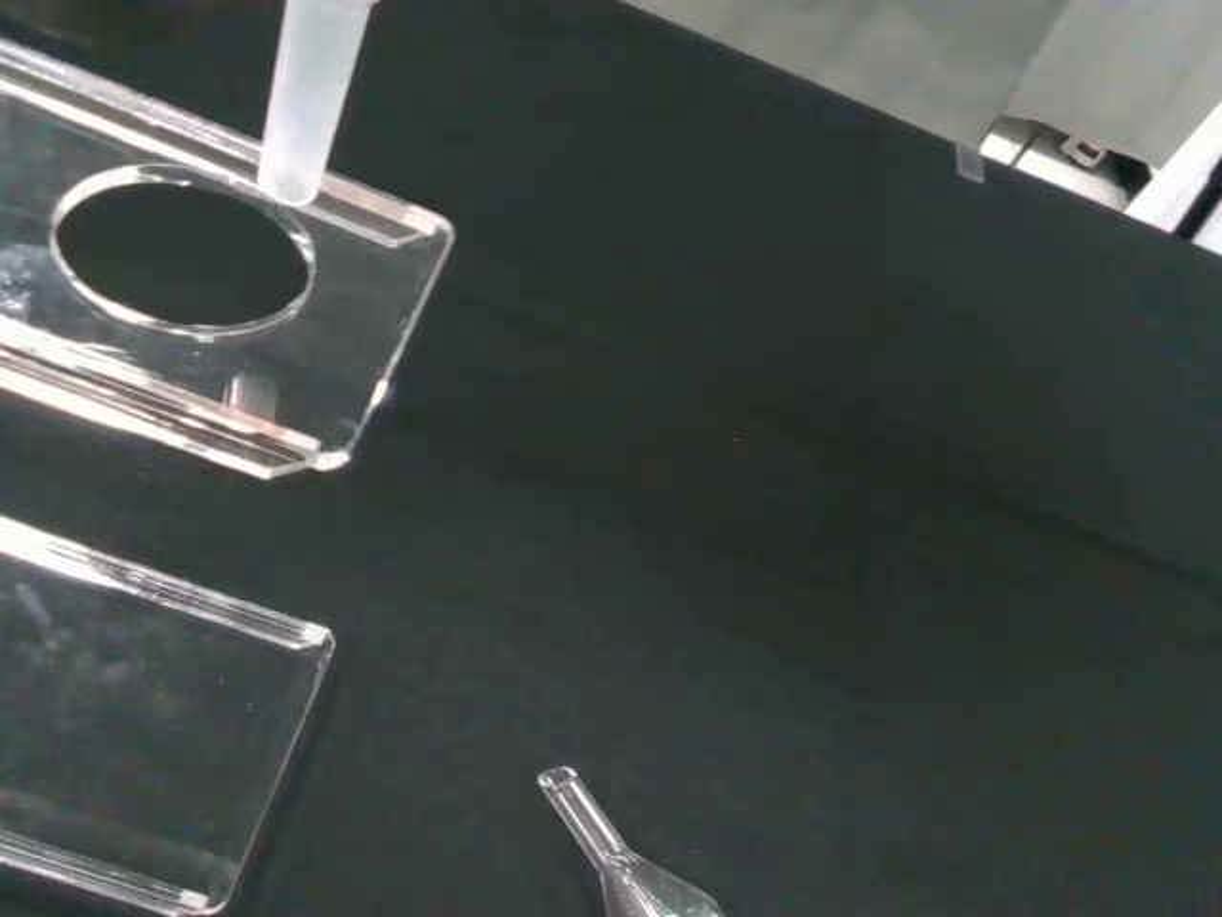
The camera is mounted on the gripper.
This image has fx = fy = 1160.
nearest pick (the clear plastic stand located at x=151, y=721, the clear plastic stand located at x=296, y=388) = The clear plastic stand located at x=296, y=388.
